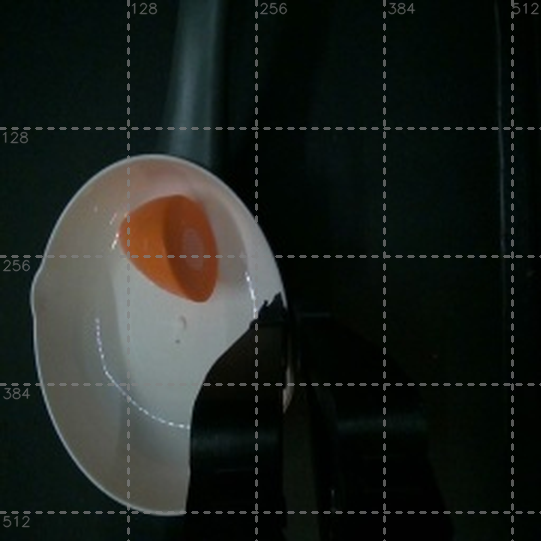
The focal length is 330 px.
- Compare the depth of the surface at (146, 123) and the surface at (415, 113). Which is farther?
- the surface at (146, 123)
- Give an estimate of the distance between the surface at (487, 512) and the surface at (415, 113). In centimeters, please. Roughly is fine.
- around 15 cm
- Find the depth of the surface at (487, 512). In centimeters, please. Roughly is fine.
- around 16 cm
